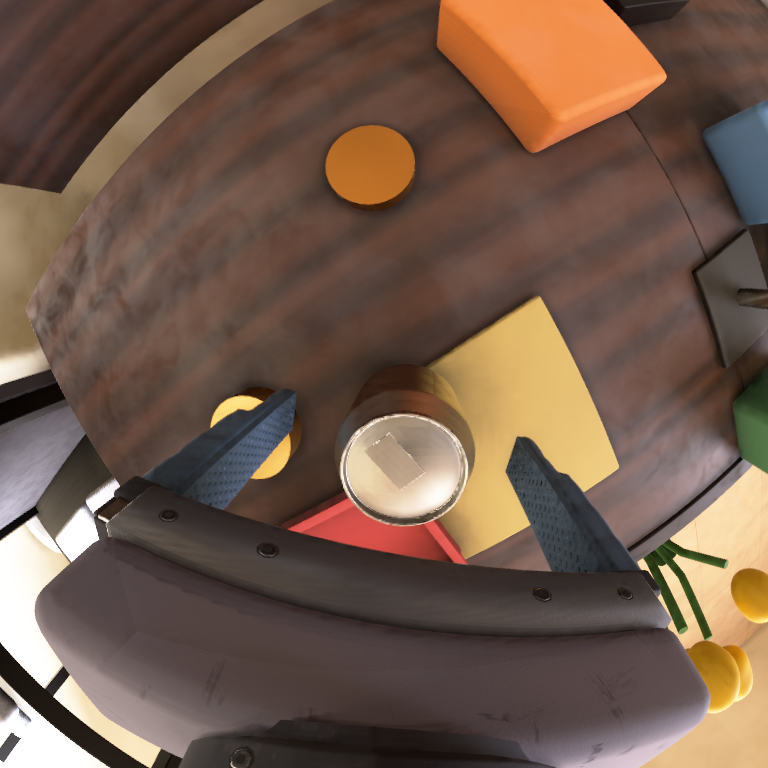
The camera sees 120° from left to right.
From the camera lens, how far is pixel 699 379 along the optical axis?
0.725 feet

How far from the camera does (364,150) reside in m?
0.189

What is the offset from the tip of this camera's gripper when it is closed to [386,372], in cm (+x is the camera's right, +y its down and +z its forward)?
(-1.0, -3.5, -0.2)

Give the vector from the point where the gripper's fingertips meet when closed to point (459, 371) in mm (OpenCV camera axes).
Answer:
(37, -36, 23)

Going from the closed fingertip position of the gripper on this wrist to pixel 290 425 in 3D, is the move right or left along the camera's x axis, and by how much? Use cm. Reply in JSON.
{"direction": "left", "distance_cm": 6.4}

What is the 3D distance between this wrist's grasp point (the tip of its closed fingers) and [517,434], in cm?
8.5

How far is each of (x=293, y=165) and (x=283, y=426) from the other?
0.561ft

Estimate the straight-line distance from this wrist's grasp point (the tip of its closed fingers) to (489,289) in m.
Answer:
0.106

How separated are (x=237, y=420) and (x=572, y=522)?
5.53 inches

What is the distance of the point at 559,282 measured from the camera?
0.216 meters

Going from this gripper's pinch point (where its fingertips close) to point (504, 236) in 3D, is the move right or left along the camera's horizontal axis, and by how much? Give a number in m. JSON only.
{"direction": "right", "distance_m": 0.066}

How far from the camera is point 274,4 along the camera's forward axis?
42.1 cm

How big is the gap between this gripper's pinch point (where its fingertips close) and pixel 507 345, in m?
0.087

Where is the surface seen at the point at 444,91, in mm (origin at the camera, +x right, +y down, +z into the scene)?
(41, -198, 190)

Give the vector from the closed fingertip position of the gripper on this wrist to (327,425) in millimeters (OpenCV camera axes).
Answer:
(-51, 1, 45)

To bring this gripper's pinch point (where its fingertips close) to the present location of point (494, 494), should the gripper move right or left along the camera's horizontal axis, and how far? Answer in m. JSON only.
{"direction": "right", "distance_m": 0.069}

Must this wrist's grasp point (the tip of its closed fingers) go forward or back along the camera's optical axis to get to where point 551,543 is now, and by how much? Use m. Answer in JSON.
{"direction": "back", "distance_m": 0.078}

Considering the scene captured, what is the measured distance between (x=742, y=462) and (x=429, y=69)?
17.16 inches

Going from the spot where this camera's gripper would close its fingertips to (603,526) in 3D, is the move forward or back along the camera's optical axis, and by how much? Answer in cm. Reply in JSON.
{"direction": "back", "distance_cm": 9.3}

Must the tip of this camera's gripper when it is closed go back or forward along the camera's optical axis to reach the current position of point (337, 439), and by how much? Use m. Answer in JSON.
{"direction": "back", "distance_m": 0.041}
